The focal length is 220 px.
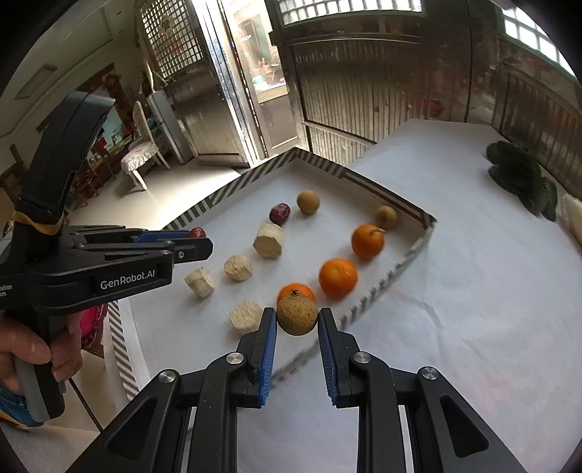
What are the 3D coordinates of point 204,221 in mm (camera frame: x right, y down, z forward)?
(-119, -51, 284)

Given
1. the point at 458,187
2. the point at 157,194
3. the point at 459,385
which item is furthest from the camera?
the point at 157,194

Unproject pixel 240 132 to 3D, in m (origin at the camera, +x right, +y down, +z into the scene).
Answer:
(-0.426, -1.037, 1.602)

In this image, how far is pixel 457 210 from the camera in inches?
8.88

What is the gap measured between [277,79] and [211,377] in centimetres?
207.6

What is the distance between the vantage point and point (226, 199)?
28.7 cm

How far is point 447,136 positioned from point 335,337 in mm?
481

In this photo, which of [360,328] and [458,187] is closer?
[360,328]

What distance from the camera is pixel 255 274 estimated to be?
22.6 cm

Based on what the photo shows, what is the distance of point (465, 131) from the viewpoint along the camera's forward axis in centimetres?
33.3

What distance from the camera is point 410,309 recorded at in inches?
6.89

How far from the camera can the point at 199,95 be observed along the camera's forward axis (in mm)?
1404

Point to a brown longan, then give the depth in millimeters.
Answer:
(297, 314), 113 millimeters

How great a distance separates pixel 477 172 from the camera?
0.854 feet

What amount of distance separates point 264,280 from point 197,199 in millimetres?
1817

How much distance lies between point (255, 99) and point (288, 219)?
176.0cm

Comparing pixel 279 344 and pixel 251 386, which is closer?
pixel 251 386

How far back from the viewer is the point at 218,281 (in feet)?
0.757
